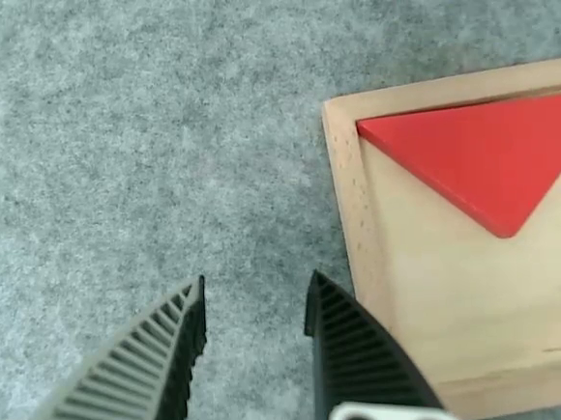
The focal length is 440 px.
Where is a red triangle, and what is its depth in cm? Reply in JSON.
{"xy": [476, 155], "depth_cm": 16.0}
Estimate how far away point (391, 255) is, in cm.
16.5
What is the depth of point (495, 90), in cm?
16.4
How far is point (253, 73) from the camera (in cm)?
17.6
